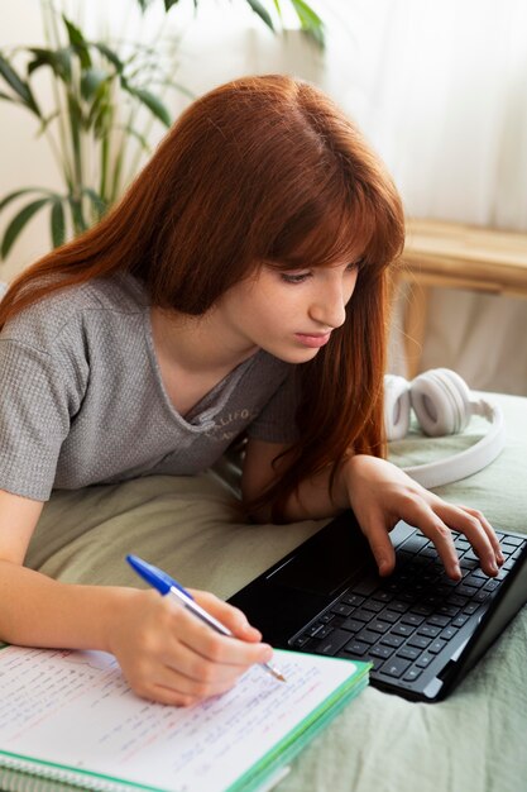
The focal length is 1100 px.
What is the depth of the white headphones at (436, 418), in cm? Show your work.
Endpoints: (385, 428), (503, 428)
True size ≈ 14.4 cm
Size in pixels = 503 - 385 = 118 px
Distance from the camera = focal length · true size / size in pixels = 1100 · 14.4 / 118 = 134.2 cm
